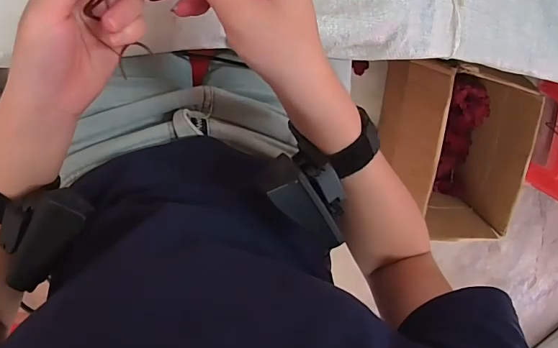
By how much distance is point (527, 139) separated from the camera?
0.965 meters

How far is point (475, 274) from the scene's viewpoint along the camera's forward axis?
1385 millimetres

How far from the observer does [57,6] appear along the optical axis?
0.198 m

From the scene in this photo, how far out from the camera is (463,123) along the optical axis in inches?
44.00

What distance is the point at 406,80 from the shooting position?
0.943 metres

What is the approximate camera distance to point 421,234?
0.341m

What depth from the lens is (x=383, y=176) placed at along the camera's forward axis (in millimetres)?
313

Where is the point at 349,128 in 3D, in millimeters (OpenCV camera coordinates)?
(45, -28, 274)

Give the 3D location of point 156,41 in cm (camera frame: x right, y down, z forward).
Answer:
(-9.4, -10.9, 33.8)

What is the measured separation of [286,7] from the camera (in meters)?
0.222

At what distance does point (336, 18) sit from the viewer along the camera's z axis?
1.214 ft
